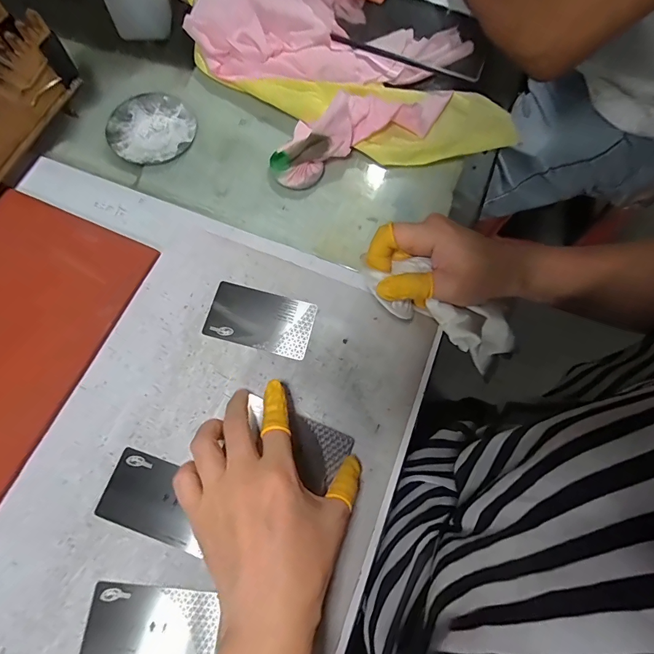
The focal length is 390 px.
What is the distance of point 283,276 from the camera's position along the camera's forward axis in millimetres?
342

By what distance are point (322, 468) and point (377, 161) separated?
0.944 feet

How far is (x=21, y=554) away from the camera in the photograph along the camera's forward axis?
27.4cm

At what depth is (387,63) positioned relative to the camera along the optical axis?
1.317 ft

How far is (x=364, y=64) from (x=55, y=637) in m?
0.55

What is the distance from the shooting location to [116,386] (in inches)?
12.16

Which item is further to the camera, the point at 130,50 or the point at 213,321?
the point at 130,50

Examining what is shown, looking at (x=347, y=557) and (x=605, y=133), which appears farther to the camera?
(x=605, y=133)

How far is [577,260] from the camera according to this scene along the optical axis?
29.7 cm

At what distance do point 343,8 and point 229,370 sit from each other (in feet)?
1.36

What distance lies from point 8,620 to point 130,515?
0.10 metres

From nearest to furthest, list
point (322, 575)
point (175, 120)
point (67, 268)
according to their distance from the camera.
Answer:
point (322, 575), point (67, 268), point (175, 120)

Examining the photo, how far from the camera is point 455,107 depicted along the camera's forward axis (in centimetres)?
40.2

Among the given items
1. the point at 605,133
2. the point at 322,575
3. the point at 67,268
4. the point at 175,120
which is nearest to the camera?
the point at 322,575

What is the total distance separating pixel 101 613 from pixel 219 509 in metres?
0.14

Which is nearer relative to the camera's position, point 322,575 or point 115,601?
point 322,575

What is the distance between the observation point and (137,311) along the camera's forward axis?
1.072ft

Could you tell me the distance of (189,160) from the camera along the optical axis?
0.38 metres

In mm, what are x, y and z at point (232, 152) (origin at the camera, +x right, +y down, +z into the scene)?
(-94, -173, 385)

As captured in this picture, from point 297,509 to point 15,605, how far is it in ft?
0.71

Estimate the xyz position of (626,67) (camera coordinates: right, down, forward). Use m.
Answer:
(0.386, -0.334, 0.498)

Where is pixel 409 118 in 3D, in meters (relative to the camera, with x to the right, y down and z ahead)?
(0.080, -0.202, 0.376)

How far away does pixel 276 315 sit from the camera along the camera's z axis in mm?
331
